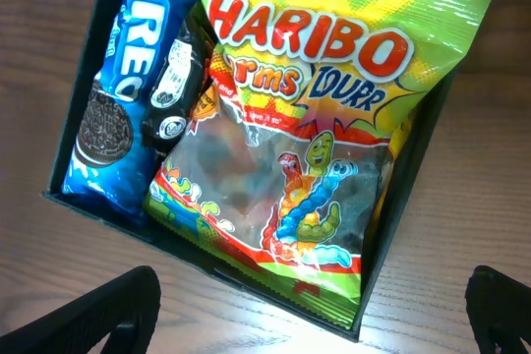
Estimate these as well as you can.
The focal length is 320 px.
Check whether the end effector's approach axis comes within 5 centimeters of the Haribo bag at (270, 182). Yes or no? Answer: yes
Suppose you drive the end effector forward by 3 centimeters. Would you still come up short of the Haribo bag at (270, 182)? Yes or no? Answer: yes
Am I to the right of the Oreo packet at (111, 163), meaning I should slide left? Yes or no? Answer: yes
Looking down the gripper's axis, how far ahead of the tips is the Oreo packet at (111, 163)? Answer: 9 centimeters
